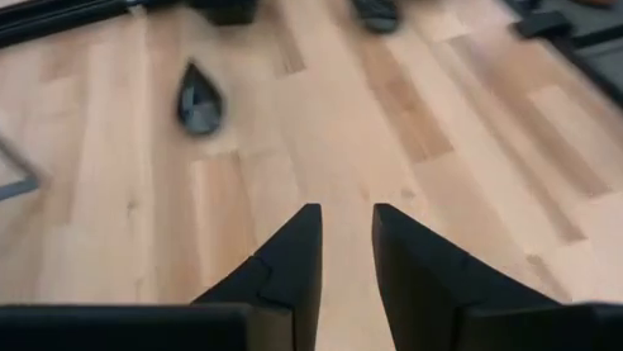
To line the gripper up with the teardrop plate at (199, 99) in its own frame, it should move 4.7 inches to the left and 1.2 inches down.
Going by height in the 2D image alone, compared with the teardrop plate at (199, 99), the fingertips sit lower.
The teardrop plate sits 15.7 inches from the camera.
